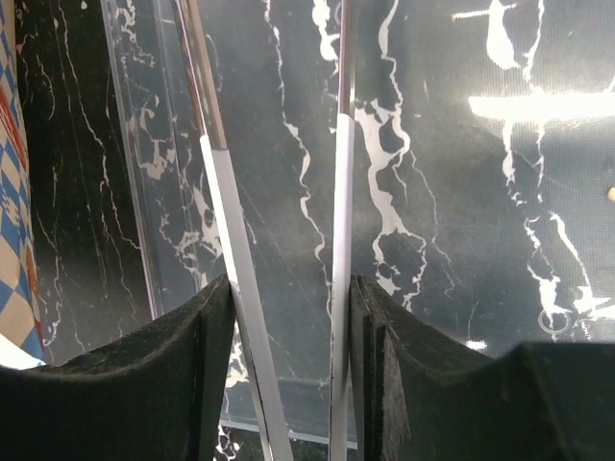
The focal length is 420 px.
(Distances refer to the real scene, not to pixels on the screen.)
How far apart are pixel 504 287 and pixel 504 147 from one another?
0.056 m

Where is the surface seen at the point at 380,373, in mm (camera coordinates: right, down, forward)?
(16, 31, 90)

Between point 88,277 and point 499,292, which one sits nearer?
point 499,292

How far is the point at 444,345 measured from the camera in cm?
8.1

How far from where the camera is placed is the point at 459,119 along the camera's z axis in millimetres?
163

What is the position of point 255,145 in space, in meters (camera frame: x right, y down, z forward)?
(-0.026, -0.042, 0.207)

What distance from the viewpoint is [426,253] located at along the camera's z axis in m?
0.178

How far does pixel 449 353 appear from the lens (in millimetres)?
75

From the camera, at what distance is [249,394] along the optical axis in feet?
0.770

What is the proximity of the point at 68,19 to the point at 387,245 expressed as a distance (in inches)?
9.02

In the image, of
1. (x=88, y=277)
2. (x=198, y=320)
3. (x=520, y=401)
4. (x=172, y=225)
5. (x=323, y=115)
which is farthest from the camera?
(x=88, y=277)

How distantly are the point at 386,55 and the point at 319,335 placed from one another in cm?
13.3

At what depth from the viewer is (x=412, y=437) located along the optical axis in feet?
0.211

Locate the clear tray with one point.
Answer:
(485,239)

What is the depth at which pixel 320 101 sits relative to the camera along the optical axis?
7.39 inches

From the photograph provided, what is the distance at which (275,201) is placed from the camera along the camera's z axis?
0.678 ft

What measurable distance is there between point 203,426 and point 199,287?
5.60 inches
